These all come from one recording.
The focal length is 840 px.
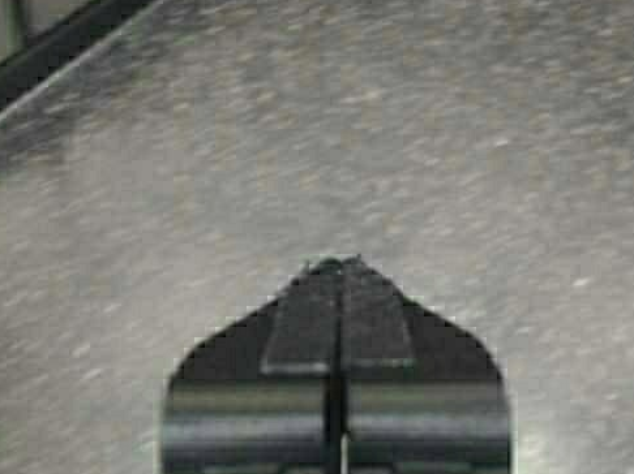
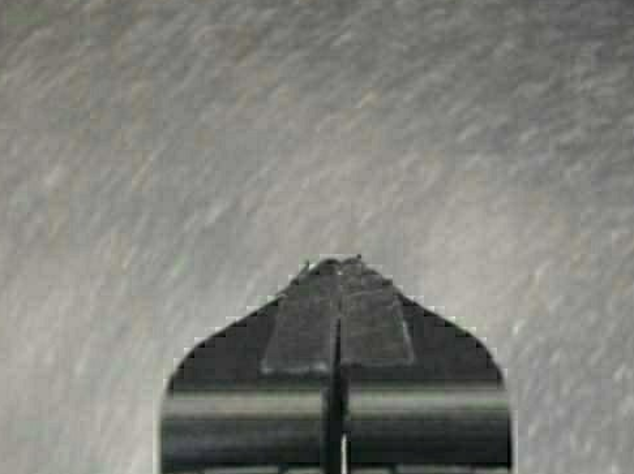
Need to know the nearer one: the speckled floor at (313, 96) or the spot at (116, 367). spot at (116, 367)
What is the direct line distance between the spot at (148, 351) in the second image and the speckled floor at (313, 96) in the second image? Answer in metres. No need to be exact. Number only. 0.5
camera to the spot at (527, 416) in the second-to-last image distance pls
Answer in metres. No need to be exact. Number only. 1.2
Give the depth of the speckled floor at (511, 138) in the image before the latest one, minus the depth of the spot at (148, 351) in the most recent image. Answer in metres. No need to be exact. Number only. 0.3
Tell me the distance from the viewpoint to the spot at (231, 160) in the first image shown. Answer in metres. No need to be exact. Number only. 1.4
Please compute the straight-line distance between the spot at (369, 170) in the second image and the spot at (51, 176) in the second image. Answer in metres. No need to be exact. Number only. 0.5
